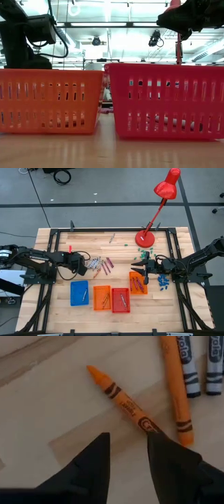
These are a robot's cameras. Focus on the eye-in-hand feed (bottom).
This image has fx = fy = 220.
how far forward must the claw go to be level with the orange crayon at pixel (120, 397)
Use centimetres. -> 2.9
